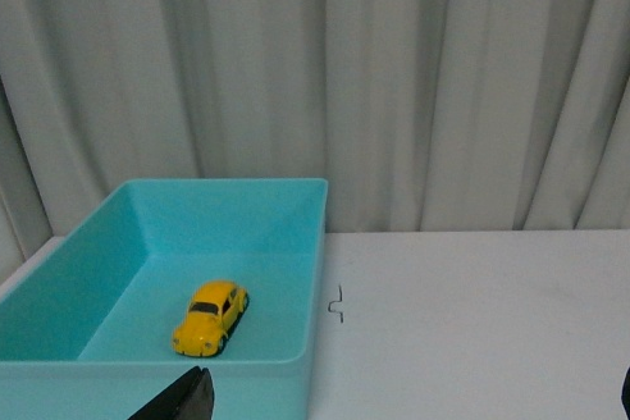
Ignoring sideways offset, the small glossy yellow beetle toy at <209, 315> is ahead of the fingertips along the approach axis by 29.5 centimeters.
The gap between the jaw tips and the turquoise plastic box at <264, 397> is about 25.9 centimeters.
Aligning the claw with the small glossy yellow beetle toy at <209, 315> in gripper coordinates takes 14.7 centimeters to the left and 19.9 centimeters down.
